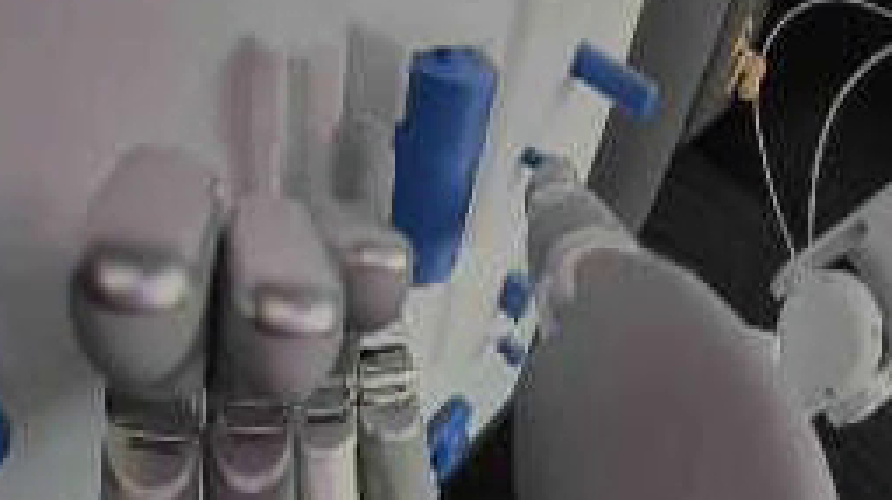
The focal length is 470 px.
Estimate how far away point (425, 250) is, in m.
0.145
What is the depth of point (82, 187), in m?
0.081
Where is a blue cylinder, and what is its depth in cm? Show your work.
Pixel: (435, 145)
Edges: (398, 155), (473, 172)
Span in the image = √((473 − 398)² + (172 − 155)²) = 77 px
Real span ≈ 2.2 cm
Distance = focal length × real span / span in the image = 470 × 2.2 / 77 = 13.4 cm
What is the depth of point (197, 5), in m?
0.084
